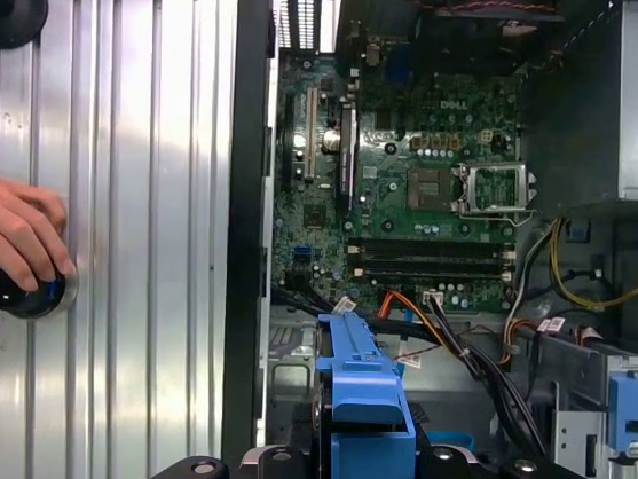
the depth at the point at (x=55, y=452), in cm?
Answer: 44.4 centimeters.
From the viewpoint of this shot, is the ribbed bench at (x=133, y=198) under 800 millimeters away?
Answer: Yes.
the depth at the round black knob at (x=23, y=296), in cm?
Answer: 39.8 centimeters.
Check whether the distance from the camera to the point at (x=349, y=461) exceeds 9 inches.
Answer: No.
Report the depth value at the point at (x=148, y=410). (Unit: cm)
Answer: 44.8 centimeters.
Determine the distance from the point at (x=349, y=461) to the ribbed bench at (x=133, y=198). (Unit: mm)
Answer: 407 millimeters.
